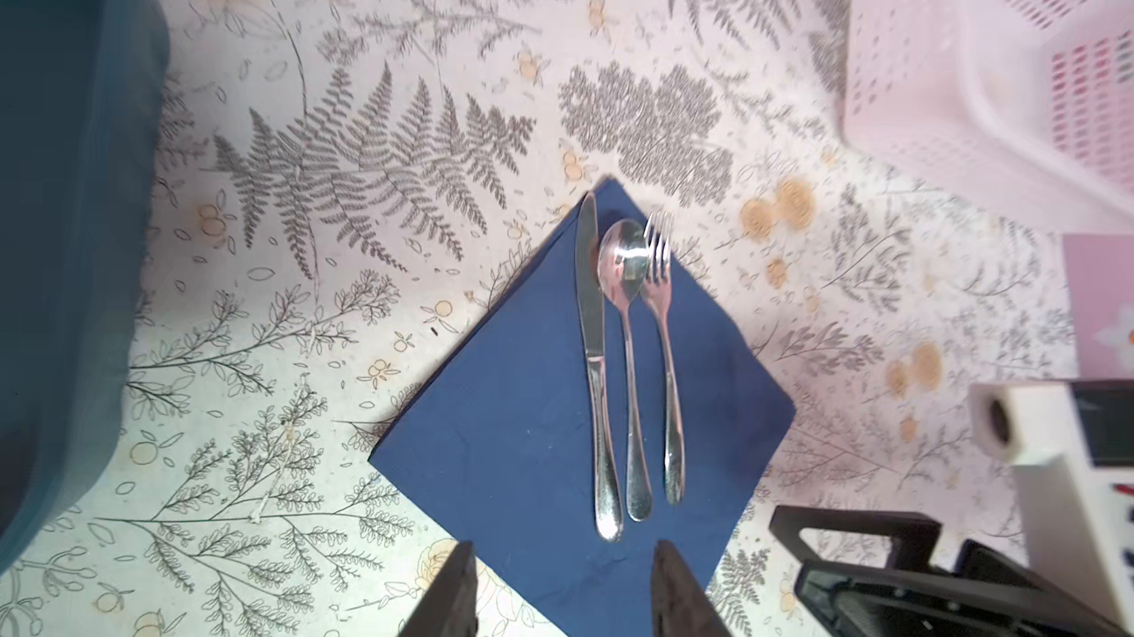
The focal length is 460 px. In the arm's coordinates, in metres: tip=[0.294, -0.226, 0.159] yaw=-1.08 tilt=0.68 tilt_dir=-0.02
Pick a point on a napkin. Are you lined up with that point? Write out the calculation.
Napkin: at (484, 452)
Going straight down, the gripper lands at: (456, 446)
Offset right in the image: about 0.015 m
Offset up in the image: about -0.004 m
Image right, in the arm's axes = (cos(yaw), sin(yaw)) = (cos(-1.08), sin(-1.08)) = (0.471, -0.882)
Image up, in the arm's axes = (-sin(yaw), cos(yaw)) = (0.882, 0.471)
Move = offset right * image right + offset up * image up = 0.015 * (0.471, -0.882) + (-0.004) * (0.882, 0.471) = (0.004, -0.015) m
Target = tip + move = (0.294, -0.226) + (0.004, -0.015) = (0.298, -0.241) m
Length of the move = sqrt(0.004^2 + (-0.015)^2) = 0.016 m
Lined up (within 0.02 m)? 0.016 < 0.02, so yes
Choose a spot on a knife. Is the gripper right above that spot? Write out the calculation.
Knife: at (588, 226)
Going straight down, the gripper lands at: (456, 446)
Offset right in the image: about 0.074 m
Offset up in the image: about 0.113 m
Image right, in the arm's axes = (cos(yaw), sin(yaw)) = (cos(-1.08), sin(-1.08)) = (0.471, -0.882)
Image up, in the arm's axes = (-sin(yaw), cos(yaw)) = (0.882, 0.471)
Move = offset right * image right + offset up * image up = 0.074 * (0.471, -0.882) + 0.113 * (0.882, 0.471) = (0.135, -0.012) m
Target = tip + move = (0.294, -0.226) + (0.135, -0.012) = (0.429, -0.238) m
Length of the move = sqrt(0.135^2 + (-0.012)^2) = 0.136 m
Lined up (within 0.02 m)? 0.136 >= 0.02, so no
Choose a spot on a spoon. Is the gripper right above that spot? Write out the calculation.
Spoon: at (624, 248)
Going straight down, the gripper lands at: (456, 446)
Offset right in the image: about 0.093 m
Offset up in the image: about 0.100 m
Image right, in the arm's axes = (cos(yaw), sin(yaw)) = (cos(-1.08), sin(-1.08)) = (0.471, -0.882)
Image up, in the arm's axes = (-sin(yaw), cos(yaw)) = (0.882, 0.471)
Move = offset right * image right + offset up * image up = 0.093 * (0.471, -0.882) + 0.100 * (0.882, 0.471) = (0.132, -0.035) m
Target = tip + move = (0.294, -0.226) + (0.132, -0.035) = (0.426, -0.261) m
Length of the move = sqrt(0.132^2 + (-0.035)^2) = 0.137 m
Lined up (within 0.02 m)? 0.137 >= 0.02, so no
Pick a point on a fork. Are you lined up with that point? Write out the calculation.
Fork: at (656, 288)
Going straight down, the gripper lands at: (456, 446)
Offset right in the image: about 0.120 m
Offset up in the image: about 0.081 m
Image right, in the arm's axes = (cos(yaw), sin(yaw)) = (cos(-1.08), sin(-1.08)) = (0.471, -0.882)
Image up, in the arm's axes = (-sin(yaw), cos(yaw)) = (0.882, 0.471)
Move = offset right * image right + offset up * image up = 0.120 * (0.471, -0.882) + 0.081 * (0.882, 0.471) = (0.128, -0.068) m
Target = tip + move = (0.294, -0.226) + (0.128, -0.068) = (0.422, -0.294) m
Length of the move = sqrt(0.128^2 + (-0.068)^2) = 0.145 m
Lined up (within 0.02 m)? 0.145 >= 0.02, so no
